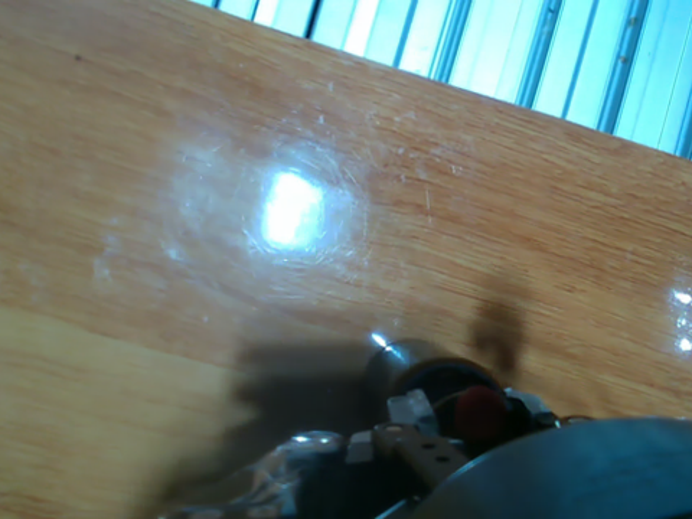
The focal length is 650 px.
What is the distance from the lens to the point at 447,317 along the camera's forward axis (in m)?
0.324

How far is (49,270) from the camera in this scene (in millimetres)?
305

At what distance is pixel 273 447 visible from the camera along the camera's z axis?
1.029 feet

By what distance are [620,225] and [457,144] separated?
0.309 ft

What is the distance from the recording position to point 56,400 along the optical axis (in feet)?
0.998

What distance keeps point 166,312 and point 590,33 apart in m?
0.257

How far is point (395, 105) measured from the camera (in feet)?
1.064

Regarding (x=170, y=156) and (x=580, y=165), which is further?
(x=580, y=165)

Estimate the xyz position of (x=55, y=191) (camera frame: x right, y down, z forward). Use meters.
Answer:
(-0.135, -0.032, 0.306)

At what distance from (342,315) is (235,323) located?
0.052 metres

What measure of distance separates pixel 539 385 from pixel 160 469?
0.621ft

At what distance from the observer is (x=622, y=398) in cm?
33.3

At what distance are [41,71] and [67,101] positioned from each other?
0.018m

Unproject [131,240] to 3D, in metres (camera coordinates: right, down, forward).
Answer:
(-0.101, -0.009, 0.309)

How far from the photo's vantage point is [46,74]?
307 mm

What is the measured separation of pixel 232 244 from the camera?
0.314m

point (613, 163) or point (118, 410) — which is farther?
point (613, 163)

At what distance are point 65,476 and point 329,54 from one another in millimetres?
236

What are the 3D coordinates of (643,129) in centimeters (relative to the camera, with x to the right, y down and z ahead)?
(15.5, -6.8, 34.2)

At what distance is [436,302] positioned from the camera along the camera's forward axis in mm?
324
